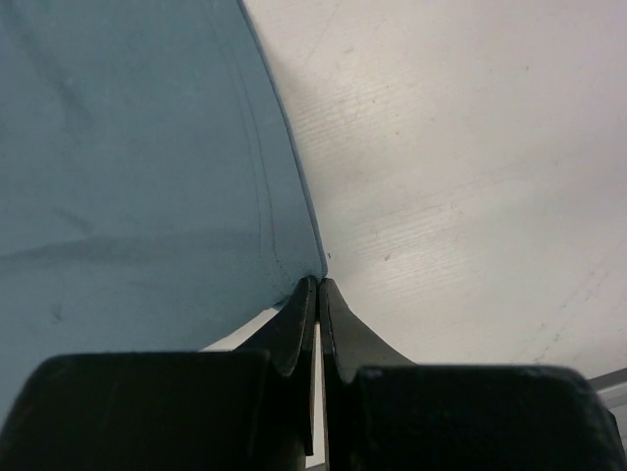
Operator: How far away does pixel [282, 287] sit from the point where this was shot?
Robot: It's about 28.9 centimeters away.
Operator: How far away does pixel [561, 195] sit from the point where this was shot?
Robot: It's about 28.0 centimeters away.
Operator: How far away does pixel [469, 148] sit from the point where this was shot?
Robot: It's about 27.6 centimeters away.
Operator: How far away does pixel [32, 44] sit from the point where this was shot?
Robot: It's about 26.8 centimeters away.
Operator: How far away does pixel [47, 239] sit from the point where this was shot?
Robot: It's about 28.9 centimeters away.
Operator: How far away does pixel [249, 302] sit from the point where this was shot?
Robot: It's about 29.4 centimeters away.
